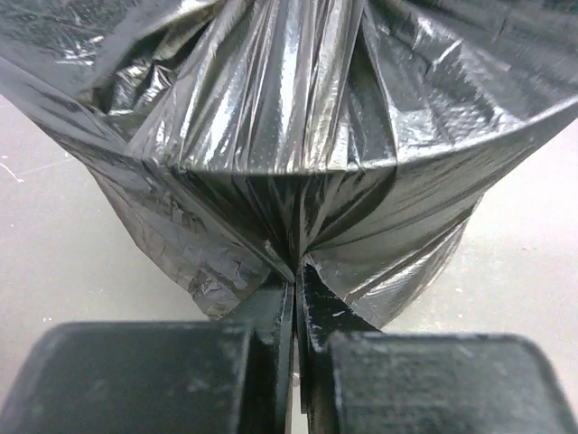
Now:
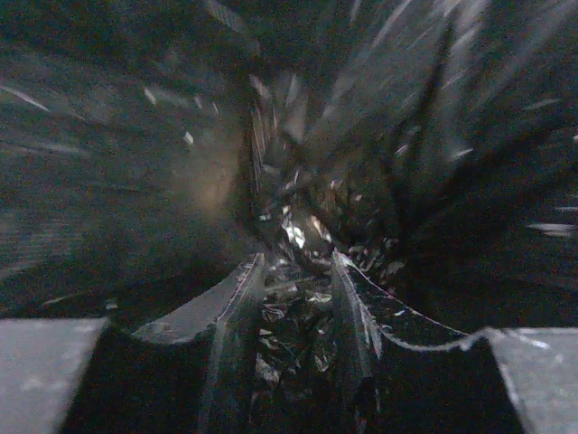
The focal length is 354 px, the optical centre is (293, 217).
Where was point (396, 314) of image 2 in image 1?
on the gripper
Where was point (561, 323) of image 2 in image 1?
on the gripper
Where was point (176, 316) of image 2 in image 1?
on the gripper
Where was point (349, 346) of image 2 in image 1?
on the gripper
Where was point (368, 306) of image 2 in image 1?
on the gripper
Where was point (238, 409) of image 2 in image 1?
on the gripper
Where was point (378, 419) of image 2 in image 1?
on the gripper
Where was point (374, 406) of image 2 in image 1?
on the gripper
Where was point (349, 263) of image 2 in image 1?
on the gripper
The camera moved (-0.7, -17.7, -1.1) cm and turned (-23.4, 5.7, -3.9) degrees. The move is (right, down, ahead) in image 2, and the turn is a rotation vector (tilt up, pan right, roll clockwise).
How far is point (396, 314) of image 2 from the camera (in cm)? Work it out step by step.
Same point in image 1: it moves with the camera, so can't triangulate
Estimated depth ≈ 8.4 cm
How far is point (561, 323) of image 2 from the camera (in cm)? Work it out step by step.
Same point in image 1: it moves with the camera, so can't triangulate
Estimated depth ≈ 10.2 cm
